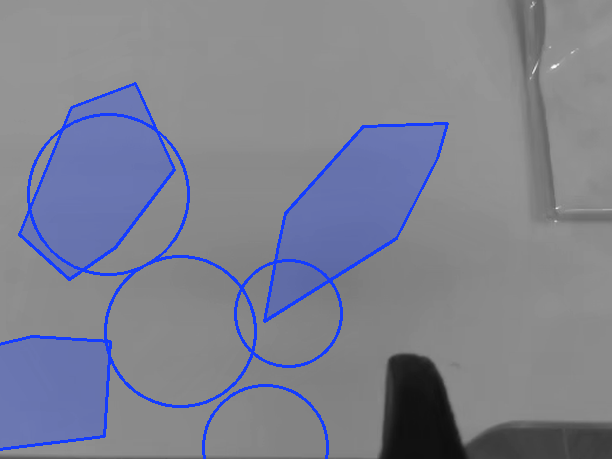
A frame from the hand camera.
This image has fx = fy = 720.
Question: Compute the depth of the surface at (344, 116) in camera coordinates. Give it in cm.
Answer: 56.1 centimetres

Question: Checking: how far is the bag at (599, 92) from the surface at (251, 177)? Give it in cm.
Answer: 27.6 centimetres

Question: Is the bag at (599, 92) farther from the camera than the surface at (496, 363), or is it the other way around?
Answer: the bag at (599, 92)

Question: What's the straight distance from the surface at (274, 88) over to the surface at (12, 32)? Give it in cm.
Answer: 22.5 centimetres

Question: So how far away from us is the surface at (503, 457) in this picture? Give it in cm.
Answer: 121.7 centimetres

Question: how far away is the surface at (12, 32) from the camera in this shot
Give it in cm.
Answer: 59.9 centimetres

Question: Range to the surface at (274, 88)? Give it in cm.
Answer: 57.3 centimetres

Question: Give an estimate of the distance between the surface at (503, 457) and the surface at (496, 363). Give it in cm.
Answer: 83.0 centimetres

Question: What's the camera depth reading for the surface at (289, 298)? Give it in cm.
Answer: 49.1 centimetres

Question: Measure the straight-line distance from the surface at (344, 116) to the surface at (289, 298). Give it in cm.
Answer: 15.8 centimetres

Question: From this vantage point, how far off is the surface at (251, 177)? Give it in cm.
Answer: 53.6 centimetres

